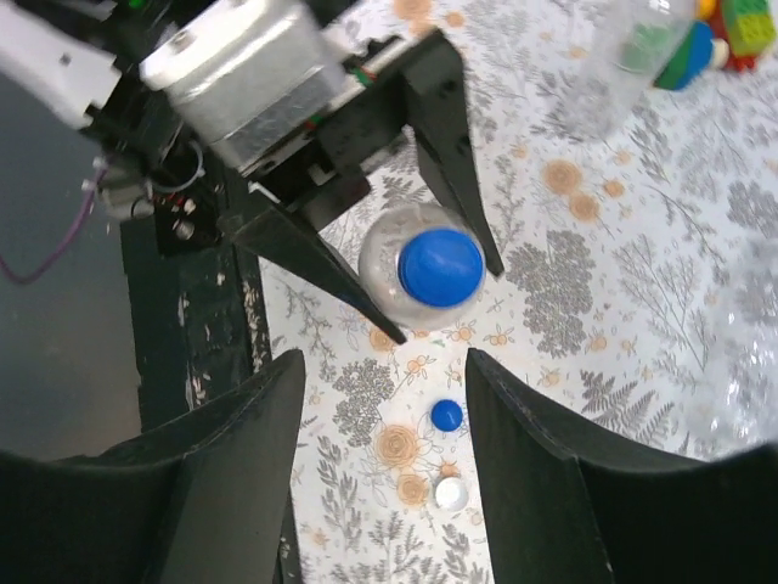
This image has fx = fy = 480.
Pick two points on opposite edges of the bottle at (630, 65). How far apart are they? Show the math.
Physical size: about 6.2 cm
Opposite edges: (594, 41), (653, 80)
Apparent size = sqrt((653 - 594)^2 + (80 - 41)^2) = 71 px
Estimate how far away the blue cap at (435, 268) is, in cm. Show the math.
Physical size: about 3.1 cm
Opposite edges: (398, 268), (483, 268)
Apparent size = 483 - 398 = 85 px
Distance from the camera = focal length * physical size / apparent size = 480 * 3.1 / 85 = 17.5 cm
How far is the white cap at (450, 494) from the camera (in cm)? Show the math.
Physical size: about 2.9 cm
Opposite edges: (450, 477), (450, 510)
Apparent size = 510 - 477 = 33 px
Distance from the camera = focal length * physical size / apparent size = 480 * 2.9 / 33 = 42.2 cm
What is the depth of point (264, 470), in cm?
9.9
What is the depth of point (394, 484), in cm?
45.1
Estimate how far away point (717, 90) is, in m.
0.517
